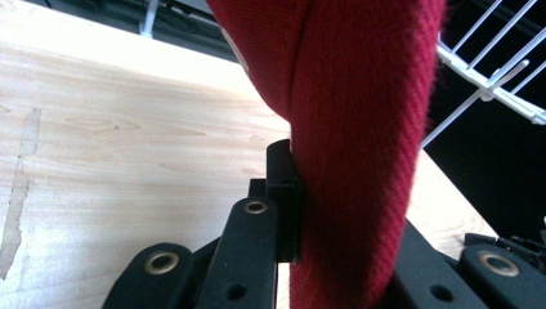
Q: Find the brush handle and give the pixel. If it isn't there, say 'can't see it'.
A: can't see it
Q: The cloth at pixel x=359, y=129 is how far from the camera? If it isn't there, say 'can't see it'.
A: 5.7 centimeters
